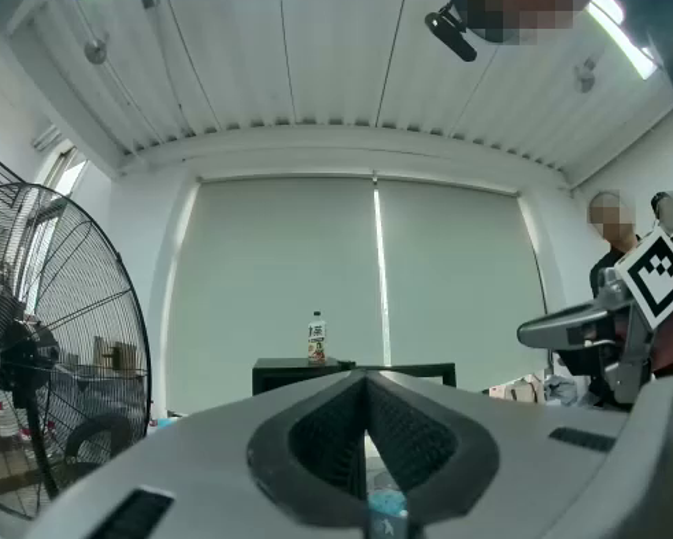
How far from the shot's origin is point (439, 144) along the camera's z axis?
70.97 inches

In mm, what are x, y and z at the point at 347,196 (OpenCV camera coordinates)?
(98, -707, 1941)

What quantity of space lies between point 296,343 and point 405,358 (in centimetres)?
86.5

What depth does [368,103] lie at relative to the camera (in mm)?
1554

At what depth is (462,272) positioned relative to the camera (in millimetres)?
1708

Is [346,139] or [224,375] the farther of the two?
[346,139]

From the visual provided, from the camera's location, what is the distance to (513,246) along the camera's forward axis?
5.847 ft

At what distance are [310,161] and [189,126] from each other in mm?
1391

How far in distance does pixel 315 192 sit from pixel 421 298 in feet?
4.585

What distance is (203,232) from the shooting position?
185.3cm

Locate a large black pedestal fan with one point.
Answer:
(7, 353)

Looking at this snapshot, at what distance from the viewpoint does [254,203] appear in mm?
1932

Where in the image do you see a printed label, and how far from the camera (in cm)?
[315,333], 95.2 cm

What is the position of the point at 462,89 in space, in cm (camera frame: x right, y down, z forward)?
(104.5, -158.1, 124.4)

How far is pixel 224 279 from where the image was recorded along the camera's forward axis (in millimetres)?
1719

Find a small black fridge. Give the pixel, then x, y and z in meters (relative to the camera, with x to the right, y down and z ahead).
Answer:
[296, 376], at (-0.166, 0.429, 0.782)

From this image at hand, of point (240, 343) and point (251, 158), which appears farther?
point (251, 158)

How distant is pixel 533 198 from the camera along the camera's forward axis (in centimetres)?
177.2

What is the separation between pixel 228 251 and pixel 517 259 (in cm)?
292.5
